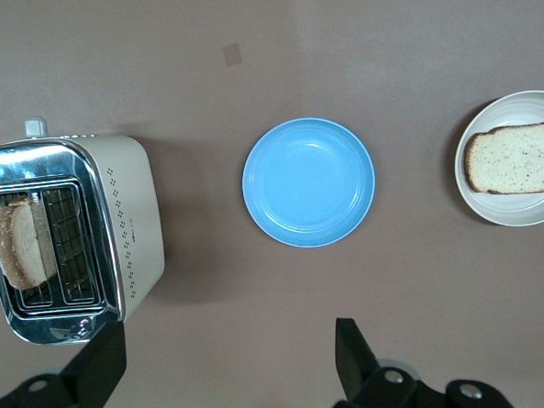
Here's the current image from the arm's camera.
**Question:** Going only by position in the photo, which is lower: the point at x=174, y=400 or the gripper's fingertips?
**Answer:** the point at x=174, y=400

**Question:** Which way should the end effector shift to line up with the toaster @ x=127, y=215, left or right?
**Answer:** left

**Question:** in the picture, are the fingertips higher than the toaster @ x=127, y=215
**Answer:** no

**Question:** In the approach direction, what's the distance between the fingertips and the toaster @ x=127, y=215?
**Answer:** 289 millimeters

